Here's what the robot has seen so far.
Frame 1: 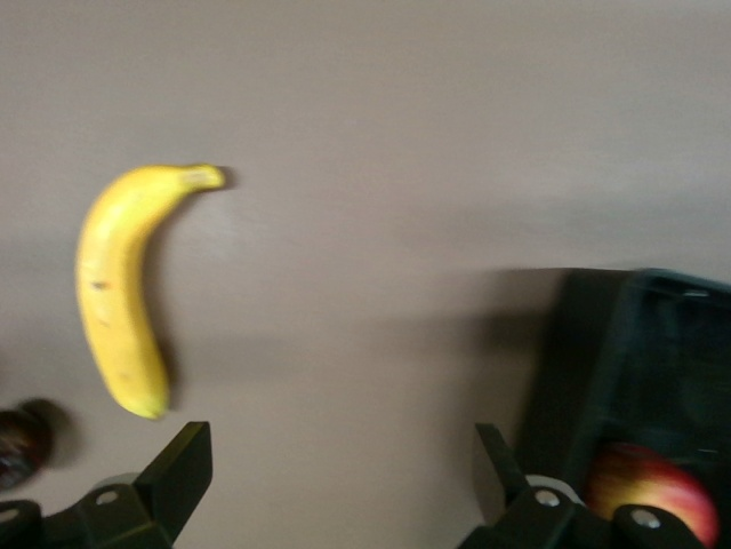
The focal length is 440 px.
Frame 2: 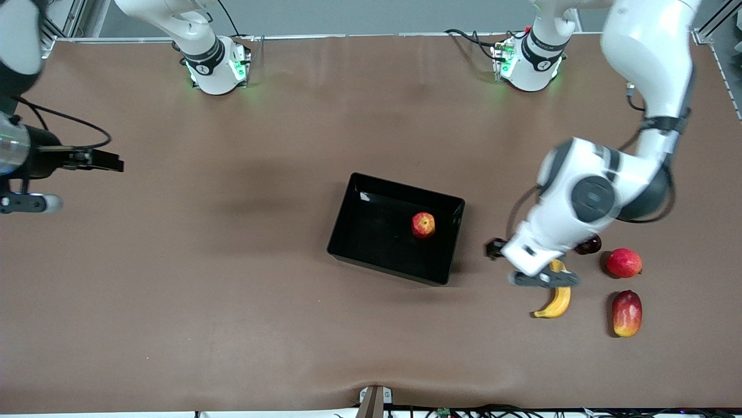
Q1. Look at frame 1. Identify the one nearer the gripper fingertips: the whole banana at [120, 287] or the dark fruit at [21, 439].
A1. The whole banana

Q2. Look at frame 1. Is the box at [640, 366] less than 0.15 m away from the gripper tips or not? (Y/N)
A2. N

